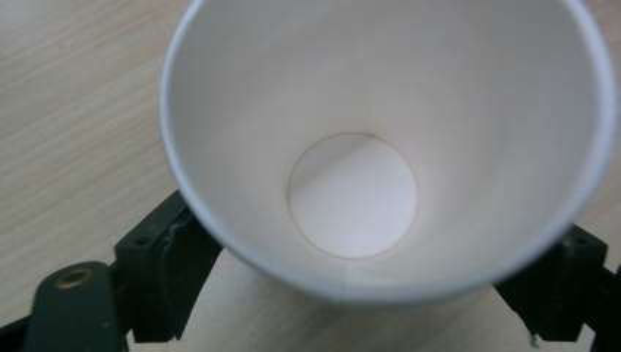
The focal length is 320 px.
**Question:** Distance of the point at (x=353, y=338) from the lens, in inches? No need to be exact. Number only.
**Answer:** 5

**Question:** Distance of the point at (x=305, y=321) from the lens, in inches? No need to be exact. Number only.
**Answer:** 5

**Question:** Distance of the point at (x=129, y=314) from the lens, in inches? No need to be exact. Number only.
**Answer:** 3

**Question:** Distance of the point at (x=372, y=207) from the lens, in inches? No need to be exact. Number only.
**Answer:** 6

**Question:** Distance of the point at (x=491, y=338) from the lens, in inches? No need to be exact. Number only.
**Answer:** 5

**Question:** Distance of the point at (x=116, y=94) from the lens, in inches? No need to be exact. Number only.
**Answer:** 7

